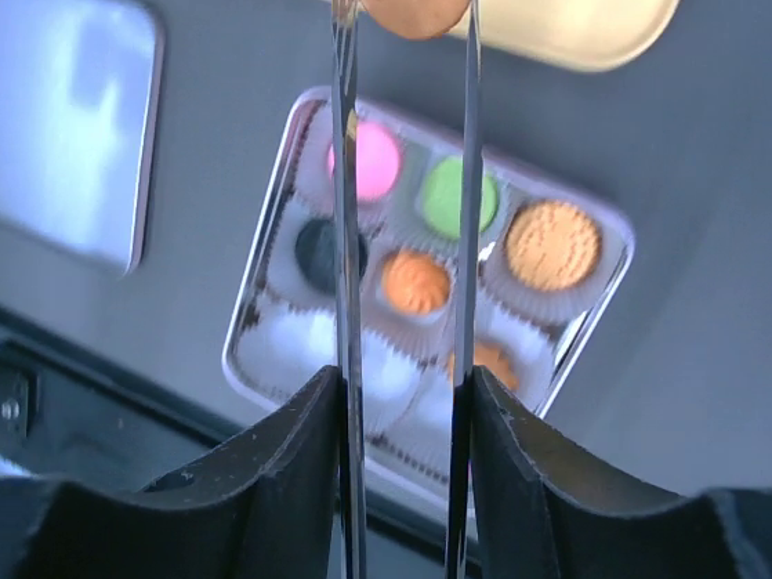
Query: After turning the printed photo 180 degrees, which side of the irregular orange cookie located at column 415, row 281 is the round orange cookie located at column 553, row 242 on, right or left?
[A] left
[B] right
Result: [A]
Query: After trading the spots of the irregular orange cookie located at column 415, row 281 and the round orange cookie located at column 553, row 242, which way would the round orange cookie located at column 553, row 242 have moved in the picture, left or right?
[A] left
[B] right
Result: [A]
